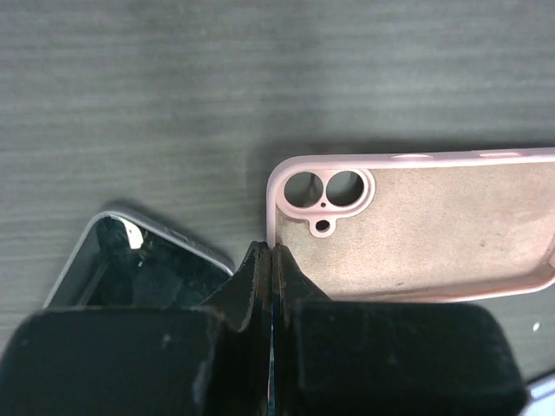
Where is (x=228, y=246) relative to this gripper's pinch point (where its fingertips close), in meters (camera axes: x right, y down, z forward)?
(-0.020, -0.001, 0.013)

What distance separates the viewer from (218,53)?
124 mm

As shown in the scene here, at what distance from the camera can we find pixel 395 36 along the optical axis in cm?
12.6

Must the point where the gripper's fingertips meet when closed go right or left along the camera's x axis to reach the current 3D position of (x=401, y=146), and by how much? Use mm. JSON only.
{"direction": "right", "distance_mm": 56}

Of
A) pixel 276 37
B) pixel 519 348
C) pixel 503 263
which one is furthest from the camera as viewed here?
pixel 519 348

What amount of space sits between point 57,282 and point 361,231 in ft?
0.471

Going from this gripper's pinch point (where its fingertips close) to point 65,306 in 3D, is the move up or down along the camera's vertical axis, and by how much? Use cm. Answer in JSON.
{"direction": "down", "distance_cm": 2.8}

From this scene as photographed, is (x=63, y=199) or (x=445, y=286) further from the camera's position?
(x=445, y=286)

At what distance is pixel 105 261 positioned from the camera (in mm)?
153

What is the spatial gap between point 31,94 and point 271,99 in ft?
0.295

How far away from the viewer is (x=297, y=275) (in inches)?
4.10

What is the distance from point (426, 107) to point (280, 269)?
0.091m

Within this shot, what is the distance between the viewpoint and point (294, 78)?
0.130 meters

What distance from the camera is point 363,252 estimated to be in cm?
16.0

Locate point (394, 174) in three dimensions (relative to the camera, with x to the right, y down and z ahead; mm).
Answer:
(49, -15, 145)

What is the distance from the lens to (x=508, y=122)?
144mm

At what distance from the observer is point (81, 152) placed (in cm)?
13.7

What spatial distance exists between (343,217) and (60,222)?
12.6cm

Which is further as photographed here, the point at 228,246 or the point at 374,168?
the point at 228,246

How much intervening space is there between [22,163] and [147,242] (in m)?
0.059

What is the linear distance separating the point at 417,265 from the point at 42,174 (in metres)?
0.174

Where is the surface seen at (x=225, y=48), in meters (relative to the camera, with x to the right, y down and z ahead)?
(-0.019, -0.059, 0.123)

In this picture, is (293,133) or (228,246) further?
(228,246)

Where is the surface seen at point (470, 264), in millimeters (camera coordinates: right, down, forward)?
(97, 28, 171)

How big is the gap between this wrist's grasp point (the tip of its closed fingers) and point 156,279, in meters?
0.057

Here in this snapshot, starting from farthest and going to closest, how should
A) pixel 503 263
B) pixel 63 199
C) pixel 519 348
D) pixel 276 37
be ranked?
pixel 519 348 → pixel 503 263 → pixel 63 199 → pixel 276 37

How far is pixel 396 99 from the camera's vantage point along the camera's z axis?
13.6 cm
